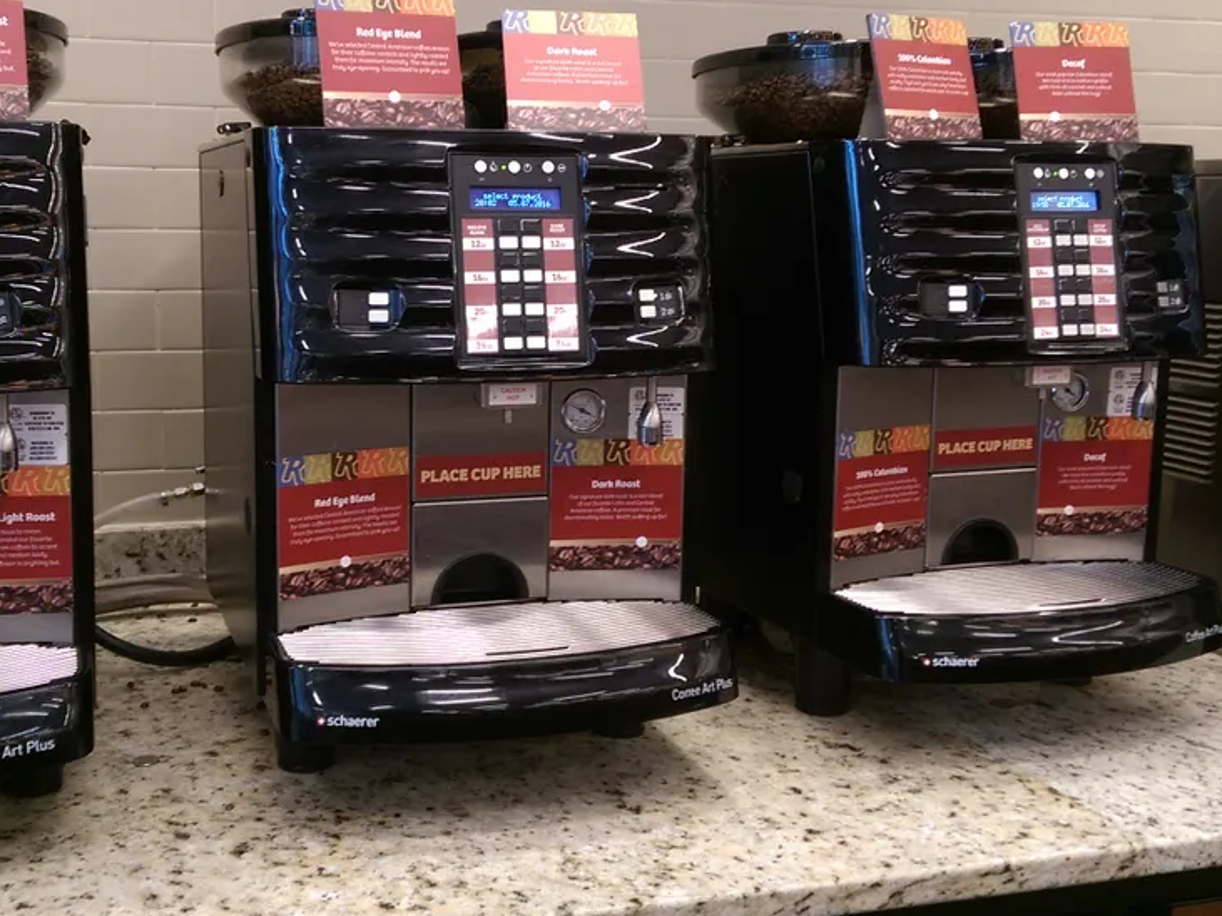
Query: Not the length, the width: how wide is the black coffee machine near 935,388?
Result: 0.47 m
